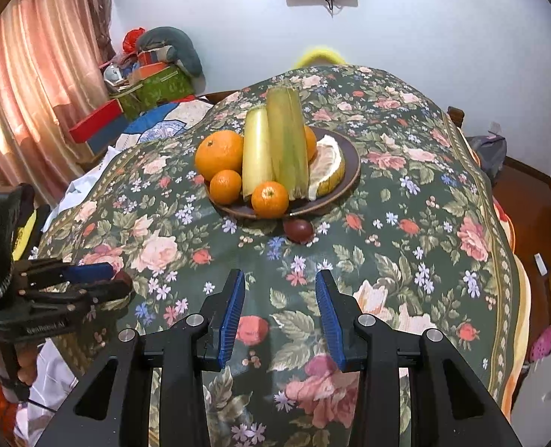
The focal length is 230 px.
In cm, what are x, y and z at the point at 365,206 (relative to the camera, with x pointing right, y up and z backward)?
(9.3, 1.8, -22.9)

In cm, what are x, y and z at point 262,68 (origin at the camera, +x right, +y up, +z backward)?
(-9.4, 104.0, -130.9)

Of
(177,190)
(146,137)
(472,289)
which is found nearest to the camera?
(472,289)

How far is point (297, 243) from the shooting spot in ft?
0.687

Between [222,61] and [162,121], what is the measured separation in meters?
0.816

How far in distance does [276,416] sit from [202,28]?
187.4cm

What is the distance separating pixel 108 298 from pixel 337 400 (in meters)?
0.199

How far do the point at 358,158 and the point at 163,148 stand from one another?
13.18 inches

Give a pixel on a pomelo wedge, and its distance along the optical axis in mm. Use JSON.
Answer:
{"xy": [328, 167], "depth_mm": 240}

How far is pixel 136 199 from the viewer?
28.7cm

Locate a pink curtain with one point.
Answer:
(41, 85)

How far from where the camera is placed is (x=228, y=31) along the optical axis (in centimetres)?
112.9

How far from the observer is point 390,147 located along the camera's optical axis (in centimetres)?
31.7

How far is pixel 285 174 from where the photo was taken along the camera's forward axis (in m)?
0.215

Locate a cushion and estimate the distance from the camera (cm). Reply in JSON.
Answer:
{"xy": [184, 49], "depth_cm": 118.8}

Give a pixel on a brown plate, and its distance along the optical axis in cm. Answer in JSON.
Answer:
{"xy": [354, 167], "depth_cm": 24.6}

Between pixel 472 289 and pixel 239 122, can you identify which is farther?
pixel 239 122

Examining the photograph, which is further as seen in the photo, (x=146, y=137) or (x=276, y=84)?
(x=146, y=137)

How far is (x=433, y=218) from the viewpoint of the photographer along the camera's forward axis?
0.712ft

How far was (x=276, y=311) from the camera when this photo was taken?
17.1 centimetres

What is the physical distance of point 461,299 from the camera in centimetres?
15.6
